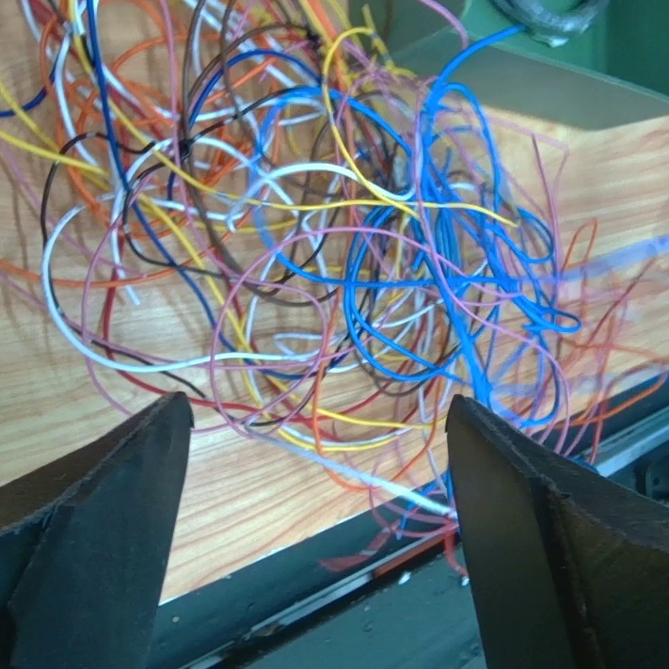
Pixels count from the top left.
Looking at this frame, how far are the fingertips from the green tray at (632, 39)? roughly 333 millimetres
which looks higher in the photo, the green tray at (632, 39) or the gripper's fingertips the green tray at (632, 39)
